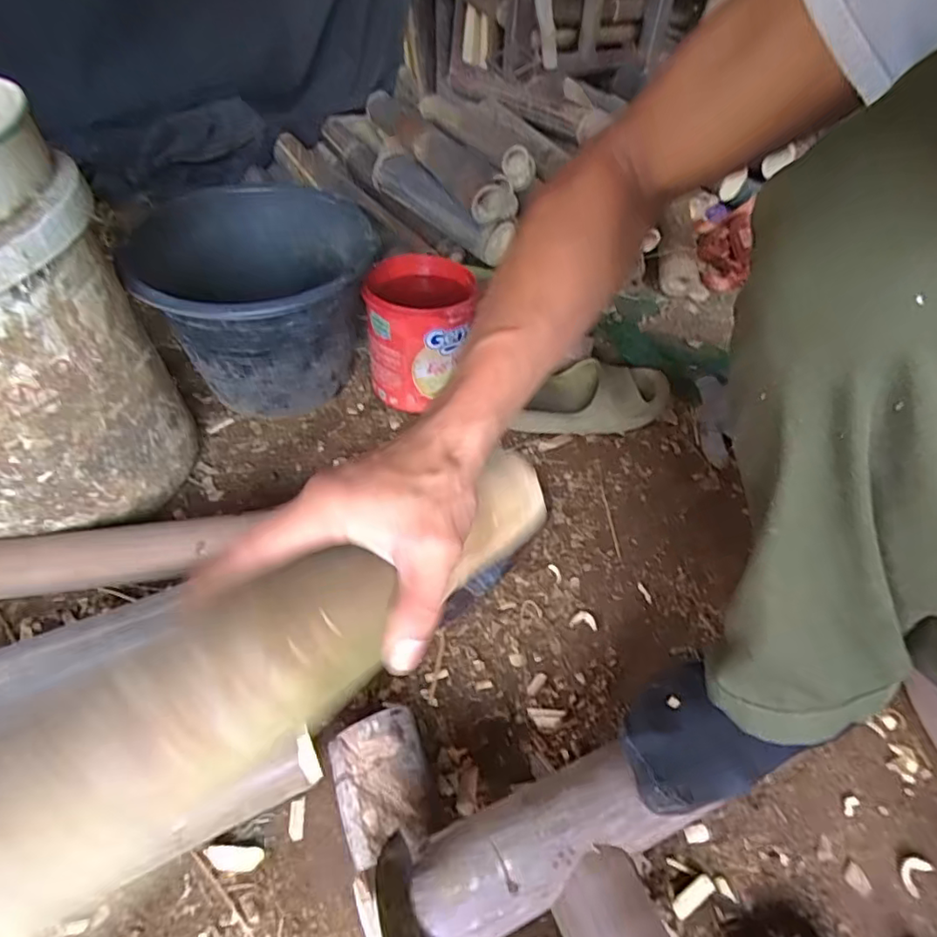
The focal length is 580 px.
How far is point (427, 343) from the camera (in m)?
0.708
